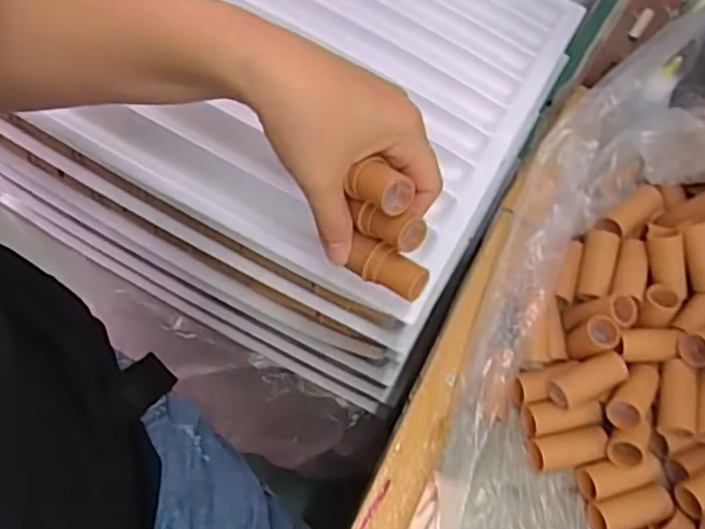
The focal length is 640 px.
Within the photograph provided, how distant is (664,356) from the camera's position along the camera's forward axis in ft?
1.32

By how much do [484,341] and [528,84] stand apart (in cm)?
20.4

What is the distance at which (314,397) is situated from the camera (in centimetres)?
62.6

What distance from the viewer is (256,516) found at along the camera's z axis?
0.43m

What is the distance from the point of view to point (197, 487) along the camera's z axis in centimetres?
42.4

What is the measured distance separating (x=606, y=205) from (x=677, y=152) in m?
0.06

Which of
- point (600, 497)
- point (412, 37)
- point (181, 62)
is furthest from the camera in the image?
point (412, 37)

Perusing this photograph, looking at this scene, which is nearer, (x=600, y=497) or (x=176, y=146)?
(x=600, y=497)

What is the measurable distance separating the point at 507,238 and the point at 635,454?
0.499 feet

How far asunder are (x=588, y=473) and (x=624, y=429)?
3.4 cm

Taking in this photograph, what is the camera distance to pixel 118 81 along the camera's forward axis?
0.32 m

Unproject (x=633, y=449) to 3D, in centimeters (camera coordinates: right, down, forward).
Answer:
(16.4, 10.8, 37.4)

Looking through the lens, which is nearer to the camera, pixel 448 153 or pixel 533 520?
pixel 533 520

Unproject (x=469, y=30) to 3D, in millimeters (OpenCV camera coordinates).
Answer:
(89, -178, 486)

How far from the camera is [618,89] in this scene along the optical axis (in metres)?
0.41

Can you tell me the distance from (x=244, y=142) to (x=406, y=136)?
0.461 feet

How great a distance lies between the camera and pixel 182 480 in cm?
41.4

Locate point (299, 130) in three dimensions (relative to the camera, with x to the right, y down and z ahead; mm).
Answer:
(-26, -67, 318)

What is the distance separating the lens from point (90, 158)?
17.93 inches

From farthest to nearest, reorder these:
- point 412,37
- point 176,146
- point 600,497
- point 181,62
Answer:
point 412,37, point 176,146, point 600,497, point 181,62

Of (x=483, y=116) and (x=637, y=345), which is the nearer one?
(x=637, y=345)

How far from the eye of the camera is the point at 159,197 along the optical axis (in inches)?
17.45

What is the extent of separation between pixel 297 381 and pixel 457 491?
0.28 m
